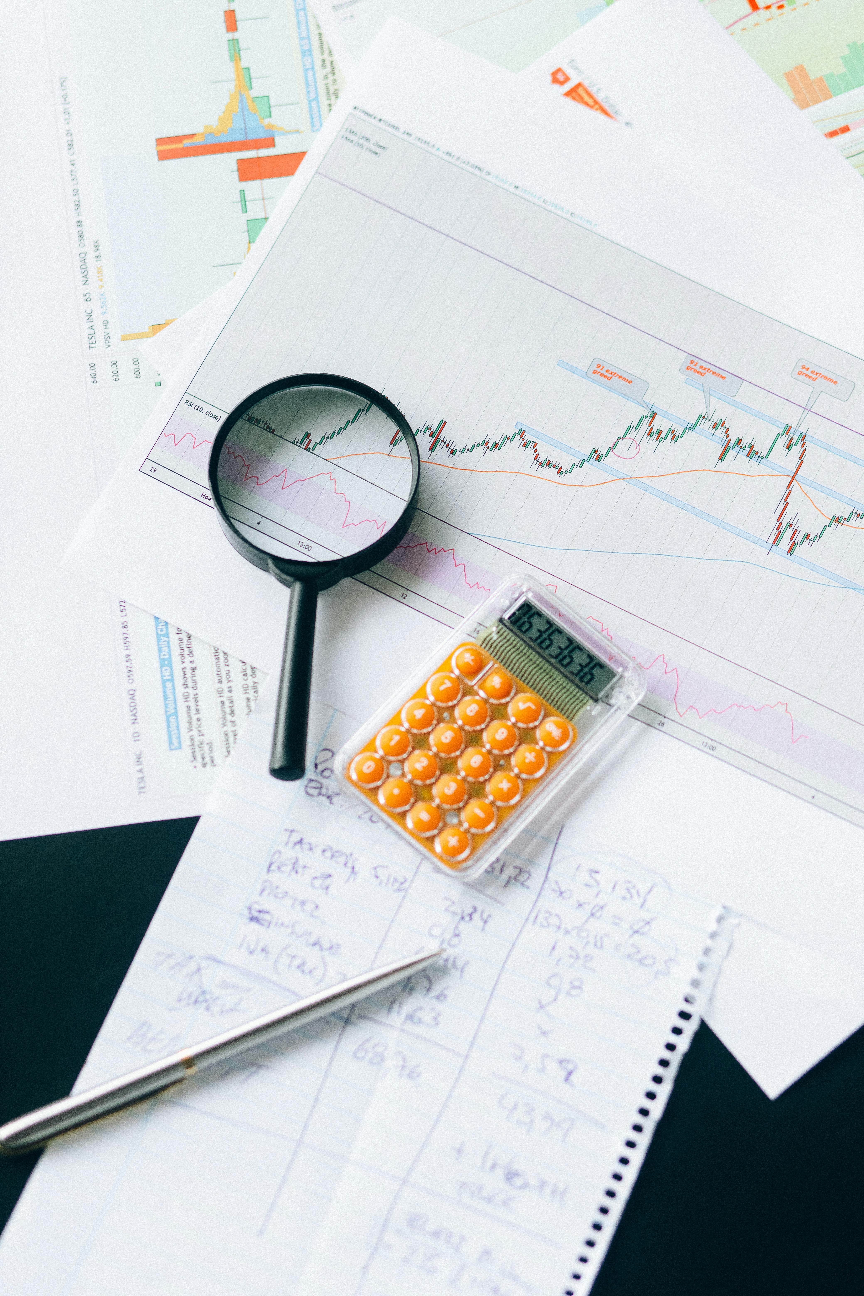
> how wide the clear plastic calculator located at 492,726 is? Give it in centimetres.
Approx. 6.0 cm
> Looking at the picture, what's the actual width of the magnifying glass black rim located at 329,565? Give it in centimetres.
Approx. 6.6 cm
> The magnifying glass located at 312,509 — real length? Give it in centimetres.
Approx. 13.2 cm
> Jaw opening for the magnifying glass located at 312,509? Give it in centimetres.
Approx. 6.4 cm
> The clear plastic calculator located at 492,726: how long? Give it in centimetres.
Approx. 8.8 cm
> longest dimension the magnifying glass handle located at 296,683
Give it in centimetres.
Approx. 6.0 cm
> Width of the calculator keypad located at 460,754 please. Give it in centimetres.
Approx. 4.8 cm
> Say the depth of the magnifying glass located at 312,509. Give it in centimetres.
Approx. 41.5 cm
